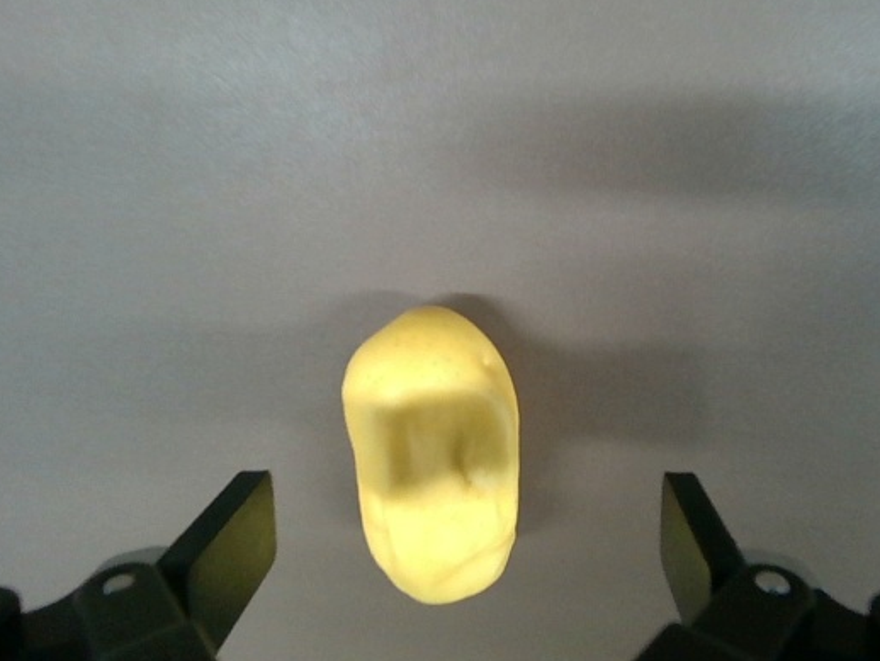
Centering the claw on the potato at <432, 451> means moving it 0.4 inches left and 0.4 inches up.
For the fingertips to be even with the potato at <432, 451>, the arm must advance 0.7 inches.
